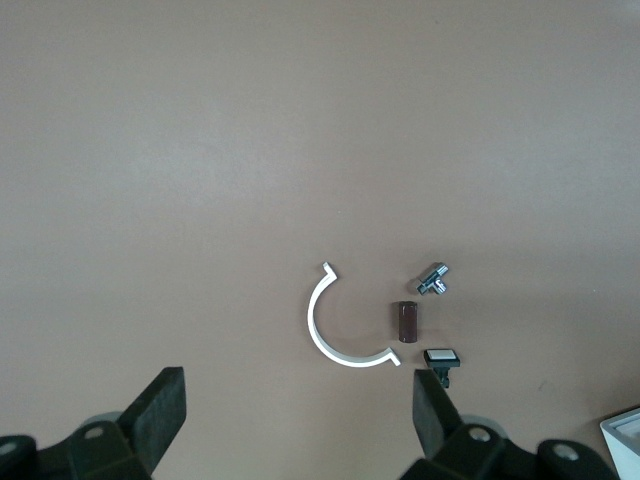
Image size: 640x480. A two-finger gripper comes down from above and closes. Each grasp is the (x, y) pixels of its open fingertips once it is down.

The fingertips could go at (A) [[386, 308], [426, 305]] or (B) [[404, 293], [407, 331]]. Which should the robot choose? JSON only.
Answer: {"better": "A", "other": "finger_hits_object"}

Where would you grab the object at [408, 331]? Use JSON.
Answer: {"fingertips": [[392, 319], [420, 319]]}

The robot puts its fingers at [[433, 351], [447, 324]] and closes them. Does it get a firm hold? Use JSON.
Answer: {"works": false, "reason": "finger_hits_object"}

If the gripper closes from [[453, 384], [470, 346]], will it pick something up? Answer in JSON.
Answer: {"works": false, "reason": "misses"}

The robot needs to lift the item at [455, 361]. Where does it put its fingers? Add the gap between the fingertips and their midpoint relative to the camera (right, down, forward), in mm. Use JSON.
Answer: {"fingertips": [[422, 368], [458, 346]], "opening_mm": 69, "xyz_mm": [190, 184, 628]}

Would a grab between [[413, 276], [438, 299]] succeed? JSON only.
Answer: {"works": true}

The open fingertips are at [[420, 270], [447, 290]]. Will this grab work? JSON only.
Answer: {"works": true}

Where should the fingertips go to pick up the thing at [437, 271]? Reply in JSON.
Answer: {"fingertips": [[422, 268], [445, 294]]}

